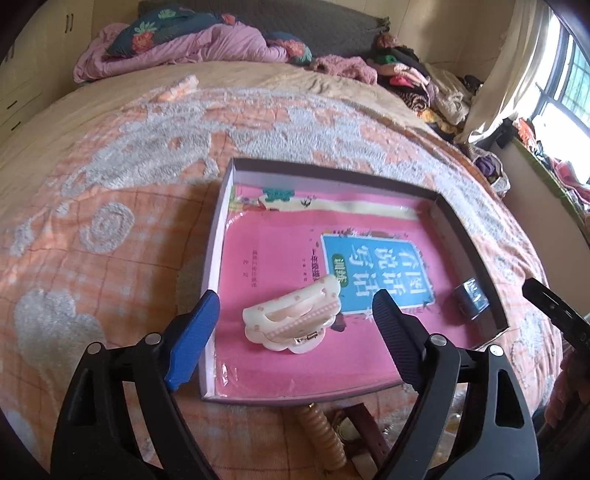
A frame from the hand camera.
Compared with the cream hair clip at 291,319, the shallow box at 218,236 is farther from the lens by 0.038 m.
The estimated depth of the spot at pixel 333,72 from the camera is 1.025 m.
The distance between the lens and the spot at pixel 335,397 is 0.105 m.
Comparing how far the spot at pixel 174,182 and the pink book at 280,259 are from the camera, the farther is the spot at pixel 174,182.
The camera sees the spot at pixel 320,176 at a depth of 0.262 m.
